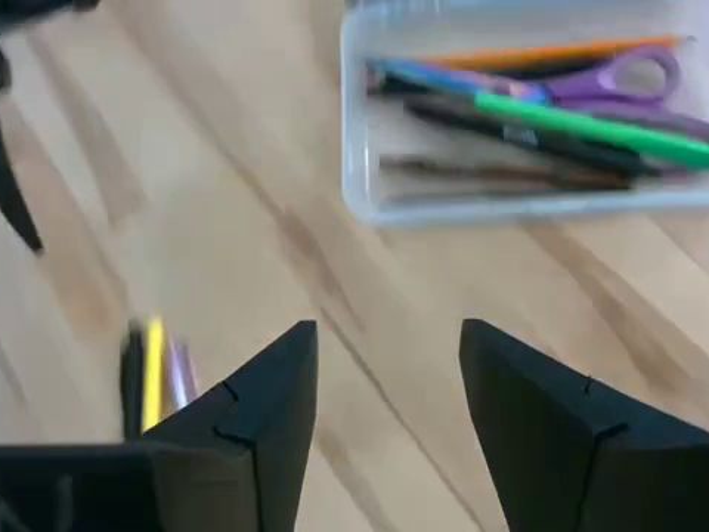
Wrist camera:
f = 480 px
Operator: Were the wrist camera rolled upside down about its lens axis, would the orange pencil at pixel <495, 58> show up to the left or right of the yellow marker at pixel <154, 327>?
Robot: left
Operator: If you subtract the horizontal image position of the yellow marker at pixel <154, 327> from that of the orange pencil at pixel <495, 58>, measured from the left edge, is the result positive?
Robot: yes
